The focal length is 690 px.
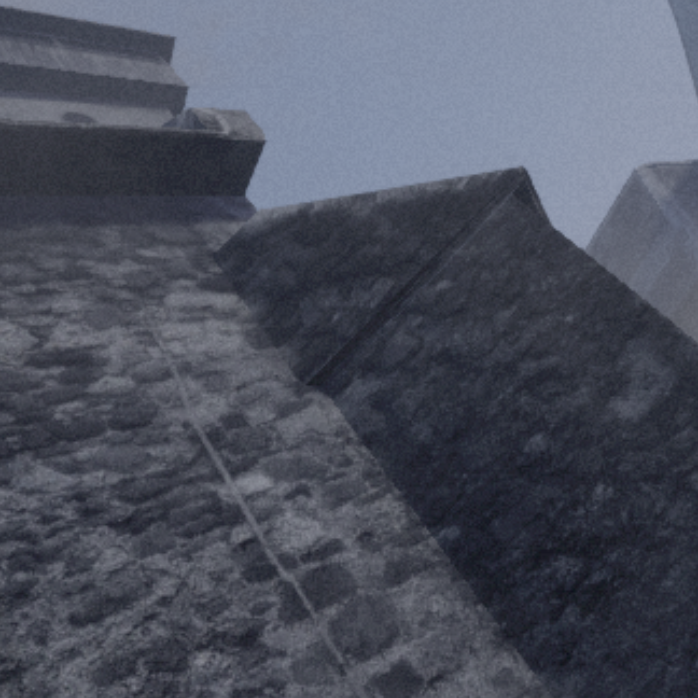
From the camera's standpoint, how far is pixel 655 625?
2.88 meters

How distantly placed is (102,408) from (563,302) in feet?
7.72

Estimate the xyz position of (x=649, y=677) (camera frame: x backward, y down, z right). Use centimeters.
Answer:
(-284, 135, 124)

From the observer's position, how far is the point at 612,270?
60.3 feet

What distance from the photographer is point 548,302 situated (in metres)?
3.48

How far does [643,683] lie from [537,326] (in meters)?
1.64

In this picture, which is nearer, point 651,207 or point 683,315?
point 683,315

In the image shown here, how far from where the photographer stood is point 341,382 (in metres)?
4.01

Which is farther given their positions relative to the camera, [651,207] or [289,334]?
[651,207]

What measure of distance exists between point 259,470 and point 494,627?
1.33 meters

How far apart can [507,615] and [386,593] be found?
0.57m

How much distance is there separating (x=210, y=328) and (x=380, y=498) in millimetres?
1467

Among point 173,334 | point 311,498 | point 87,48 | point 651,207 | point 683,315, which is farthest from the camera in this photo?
point 651,207

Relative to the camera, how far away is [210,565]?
9.70 feet

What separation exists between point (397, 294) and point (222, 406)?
3.79 ft

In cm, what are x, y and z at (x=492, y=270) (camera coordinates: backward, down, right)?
(-369, -42, 77)

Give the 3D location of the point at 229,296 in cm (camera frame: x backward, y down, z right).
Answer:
(-447, -34, -77)

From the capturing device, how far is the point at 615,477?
3.11m

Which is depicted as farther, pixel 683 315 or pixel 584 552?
pixel 683 315

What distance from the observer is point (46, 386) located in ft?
11.2

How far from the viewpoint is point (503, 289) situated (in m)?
3.62

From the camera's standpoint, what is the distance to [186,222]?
4975mm

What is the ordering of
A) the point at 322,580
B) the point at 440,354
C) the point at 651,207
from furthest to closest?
the point at 651,207 > the point at 440,354 > the point at 322,580
